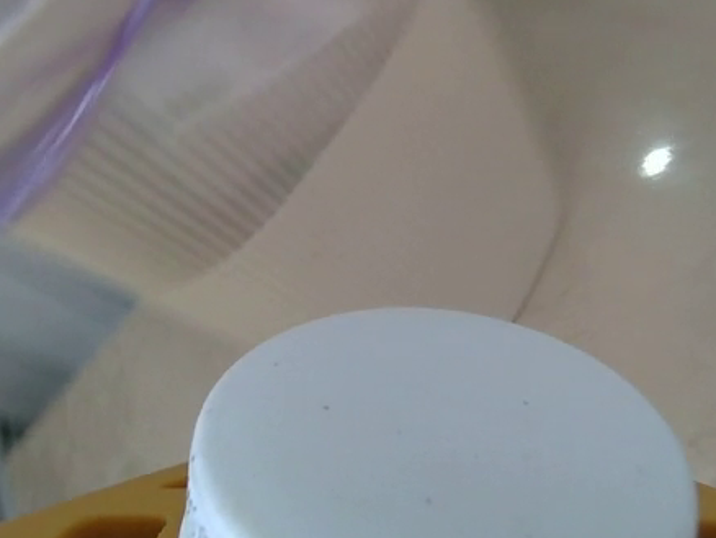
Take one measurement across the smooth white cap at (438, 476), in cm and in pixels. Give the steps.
Actual size ≈ 4.0 cm
Opposite edges: (190, 476), (690, 476)
Size in pixels = 690 − 190 = 500 px
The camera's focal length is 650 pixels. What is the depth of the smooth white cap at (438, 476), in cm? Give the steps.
Depth = focal length × actual size ÷ size in pixels = 650 × 4.0 ÷ 500 = 5.2 cm
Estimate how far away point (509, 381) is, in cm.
6.1
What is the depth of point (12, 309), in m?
0.619
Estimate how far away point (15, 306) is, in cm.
62.1
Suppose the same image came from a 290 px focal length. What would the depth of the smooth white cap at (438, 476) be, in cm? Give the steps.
Depth = focal length × actual size ÷ size in pixels = 290 × 4.0 ÷ 500 = 2.3 cm
